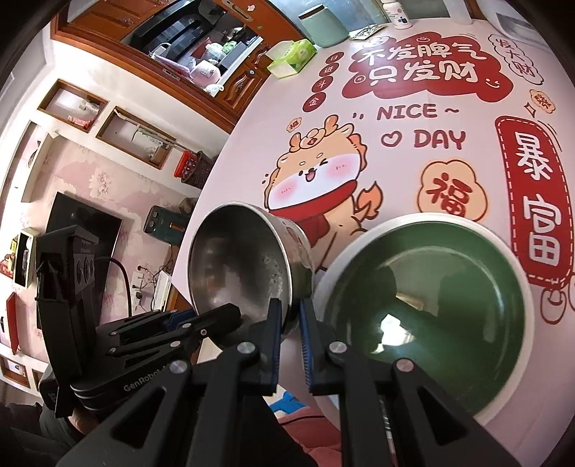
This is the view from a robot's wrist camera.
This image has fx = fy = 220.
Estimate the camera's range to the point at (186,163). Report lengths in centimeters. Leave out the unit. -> 128.5
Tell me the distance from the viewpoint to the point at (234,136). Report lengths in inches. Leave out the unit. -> 22.1
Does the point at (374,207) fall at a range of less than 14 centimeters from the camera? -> No
